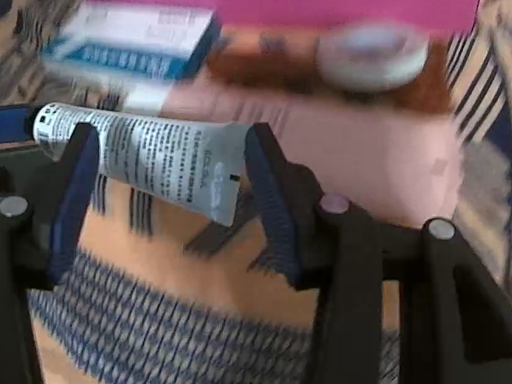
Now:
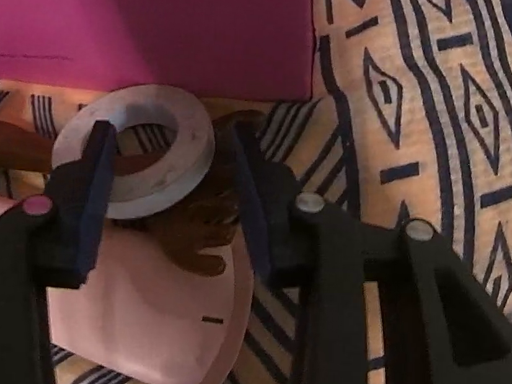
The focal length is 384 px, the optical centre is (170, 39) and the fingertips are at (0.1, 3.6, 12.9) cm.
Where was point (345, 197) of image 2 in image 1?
[499, 94]
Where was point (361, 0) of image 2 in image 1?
out of view
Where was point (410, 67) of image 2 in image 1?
out of view
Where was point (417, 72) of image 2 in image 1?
out of view
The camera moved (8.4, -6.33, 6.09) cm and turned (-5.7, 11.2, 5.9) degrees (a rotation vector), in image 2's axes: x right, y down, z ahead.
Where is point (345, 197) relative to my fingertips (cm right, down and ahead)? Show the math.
Match in image 1: (499, 94)
Lens distortion: too large to triangulate
Depth by eye ≈ 12.0 cm
Right of the camera ≈ 6.4 cm
Down from the camera ≈ 5.7 cm
From the fingertips = (right, down, depth) - fingertips = (6.4, 5.7, 12.0) - (0.1, 3.6, 12.9) = (6.3, 2.1, -0.9) cm
Between the fingers? no
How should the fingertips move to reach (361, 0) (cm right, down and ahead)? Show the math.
Match in image 1: out of view, so can't triangulate
Depth by eye ≈ 17.0 cm
Right of the camera ≈ 9.3 cm
Down from the camera ≈ -1.9 cm
From the fingertips = (right, down, depth) - fingertips = (9.3, -1.9, 17.0) - (0.1, 3.6, 12.9) = (9.2, -5.5, 4.1) cm
Between the fingers? no
